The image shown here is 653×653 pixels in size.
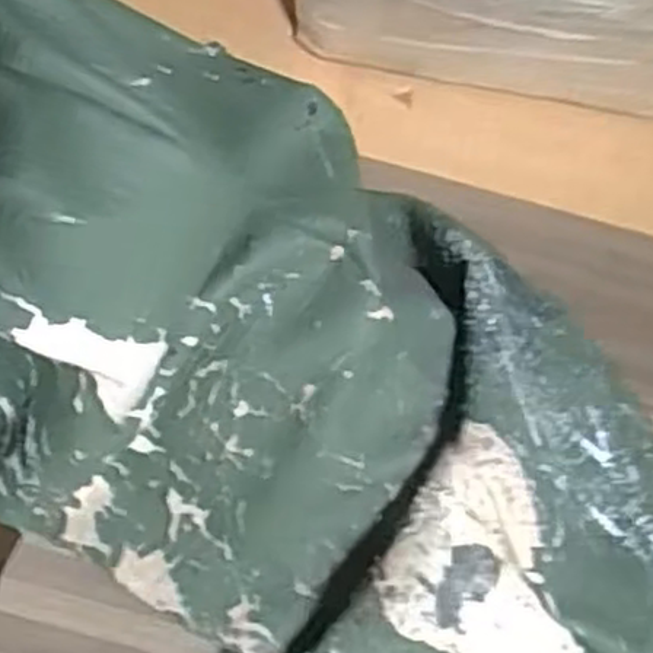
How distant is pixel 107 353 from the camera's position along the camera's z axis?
20.2 cm

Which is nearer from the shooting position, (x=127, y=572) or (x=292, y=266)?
(x=292, y=266)

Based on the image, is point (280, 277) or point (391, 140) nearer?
point (280, 277)

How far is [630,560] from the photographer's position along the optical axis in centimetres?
25.2

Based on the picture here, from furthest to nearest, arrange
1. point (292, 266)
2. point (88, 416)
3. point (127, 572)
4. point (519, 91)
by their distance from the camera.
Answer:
point (519, 91) → point (127, 572) → point (292, 266) → point (88, 416)

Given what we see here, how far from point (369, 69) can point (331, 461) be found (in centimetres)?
26.8

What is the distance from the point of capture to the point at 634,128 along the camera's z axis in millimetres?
467

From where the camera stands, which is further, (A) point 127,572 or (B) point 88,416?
(A) point 127,572

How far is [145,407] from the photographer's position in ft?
0.79

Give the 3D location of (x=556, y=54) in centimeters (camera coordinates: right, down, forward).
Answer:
(9.8, -11.6, 42.4)

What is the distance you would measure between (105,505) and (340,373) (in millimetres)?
88

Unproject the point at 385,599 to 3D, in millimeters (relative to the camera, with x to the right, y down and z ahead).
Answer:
(13, 60, 231)

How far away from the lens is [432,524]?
9.12 inches

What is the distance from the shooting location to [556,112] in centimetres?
46.6

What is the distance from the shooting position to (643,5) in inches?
15.16

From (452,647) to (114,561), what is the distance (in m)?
0.10

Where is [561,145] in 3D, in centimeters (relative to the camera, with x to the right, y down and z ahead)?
(11.0, -8.5, 46.9)

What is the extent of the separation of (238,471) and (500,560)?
6.6 cm

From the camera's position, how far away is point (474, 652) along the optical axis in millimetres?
228

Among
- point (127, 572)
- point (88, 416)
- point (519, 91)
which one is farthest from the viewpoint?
point (519, 91)

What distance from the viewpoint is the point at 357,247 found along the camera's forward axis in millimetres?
242

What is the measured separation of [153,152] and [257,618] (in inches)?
4.90

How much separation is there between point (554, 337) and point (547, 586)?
7.3 centimetres
